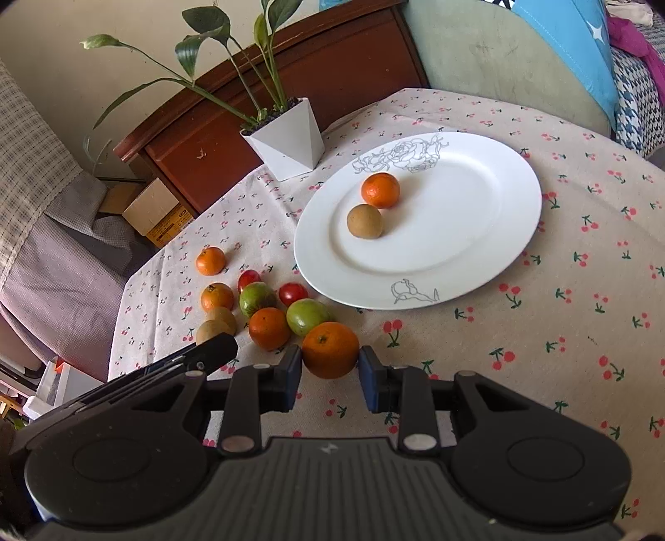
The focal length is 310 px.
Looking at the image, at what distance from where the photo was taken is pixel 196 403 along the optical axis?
0.073 meters

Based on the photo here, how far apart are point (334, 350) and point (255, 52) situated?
0.391 meters

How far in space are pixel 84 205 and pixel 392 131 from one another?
574 millimetres

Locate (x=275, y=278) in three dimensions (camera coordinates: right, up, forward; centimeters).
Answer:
(-4.6, 0.1, 26.9)

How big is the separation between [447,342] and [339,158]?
0.279 m

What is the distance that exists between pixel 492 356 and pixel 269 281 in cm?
19.2

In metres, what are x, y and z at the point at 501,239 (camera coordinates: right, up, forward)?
(0.110, 0.026, 0.173)

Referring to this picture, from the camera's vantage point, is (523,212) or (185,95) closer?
(523,212)

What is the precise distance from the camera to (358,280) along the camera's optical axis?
20.9 centimetres

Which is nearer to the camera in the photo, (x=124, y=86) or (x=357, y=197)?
(x=357, y=197)

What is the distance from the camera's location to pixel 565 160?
191 millimetres

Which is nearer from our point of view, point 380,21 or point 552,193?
point 552,193

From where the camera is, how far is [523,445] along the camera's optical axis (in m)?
0.049

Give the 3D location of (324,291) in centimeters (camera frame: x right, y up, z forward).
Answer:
(-0.2, -0.8, 21.0)

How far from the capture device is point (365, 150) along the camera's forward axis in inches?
13.87

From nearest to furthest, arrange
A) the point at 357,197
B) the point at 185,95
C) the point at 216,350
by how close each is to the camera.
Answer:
the point at 216,350
the point at 357,197
the point at 185,95

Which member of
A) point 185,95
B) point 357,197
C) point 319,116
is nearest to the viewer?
point 357,197

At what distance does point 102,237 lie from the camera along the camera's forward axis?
46.8cm

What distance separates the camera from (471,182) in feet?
0.738

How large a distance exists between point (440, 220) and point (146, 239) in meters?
0.600

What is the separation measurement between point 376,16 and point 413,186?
0.331 m

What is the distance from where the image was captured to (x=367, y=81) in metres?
0.413

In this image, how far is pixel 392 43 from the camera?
0.379 metres
